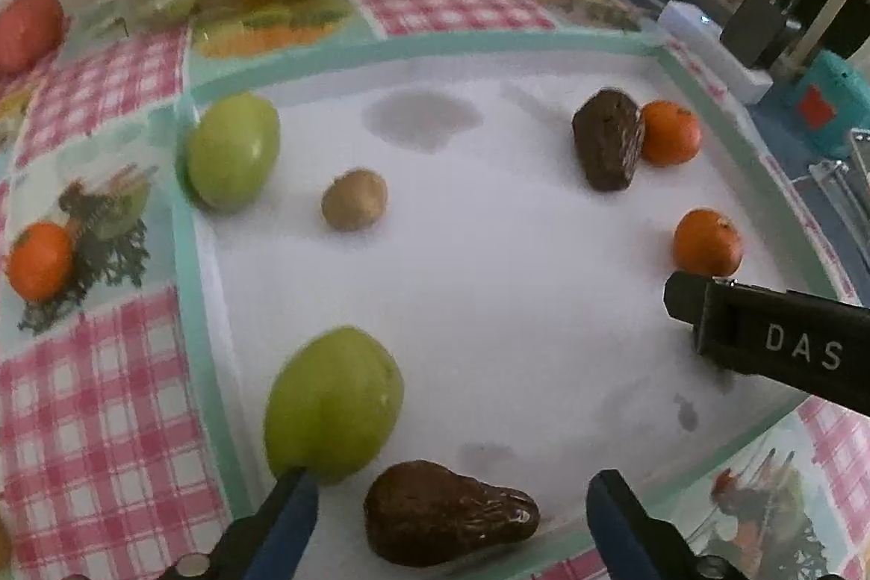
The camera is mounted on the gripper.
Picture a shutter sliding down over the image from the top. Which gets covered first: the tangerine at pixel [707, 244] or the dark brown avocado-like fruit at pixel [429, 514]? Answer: The tangerine
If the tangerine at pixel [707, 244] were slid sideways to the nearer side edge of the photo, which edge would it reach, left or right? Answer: Right
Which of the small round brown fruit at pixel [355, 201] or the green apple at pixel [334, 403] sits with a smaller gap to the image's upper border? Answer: The small round brown fruit
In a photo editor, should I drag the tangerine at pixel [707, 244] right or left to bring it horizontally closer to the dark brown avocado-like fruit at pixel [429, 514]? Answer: Left
